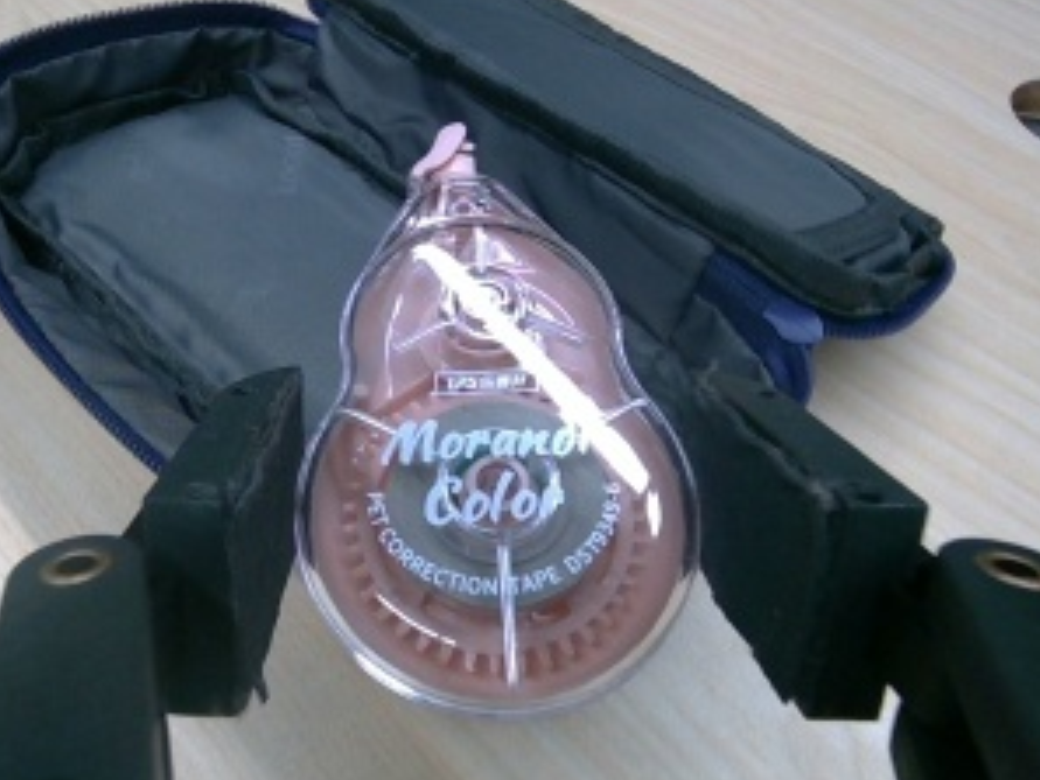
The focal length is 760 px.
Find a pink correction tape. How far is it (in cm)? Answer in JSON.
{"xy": [495, 519], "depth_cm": 8.0}
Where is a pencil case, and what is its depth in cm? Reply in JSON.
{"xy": [187, 138], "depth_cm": 24.7}
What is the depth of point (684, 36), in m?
0.310
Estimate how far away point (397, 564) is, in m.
0.082
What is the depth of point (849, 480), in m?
0.069
